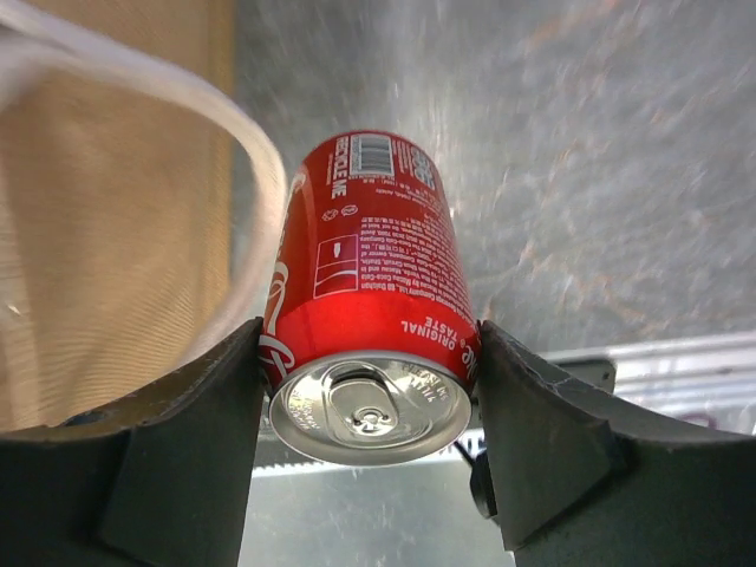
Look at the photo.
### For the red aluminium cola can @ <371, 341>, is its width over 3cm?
Yes

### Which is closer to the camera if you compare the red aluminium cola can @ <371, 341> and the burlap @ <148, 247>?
The red aluminium cola can

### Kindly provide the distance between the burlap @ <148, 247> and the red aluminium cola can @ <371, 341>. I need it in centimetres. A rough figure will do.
16cm

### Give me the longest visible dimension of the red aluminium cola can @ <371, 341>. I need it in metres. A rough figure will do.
0.11m

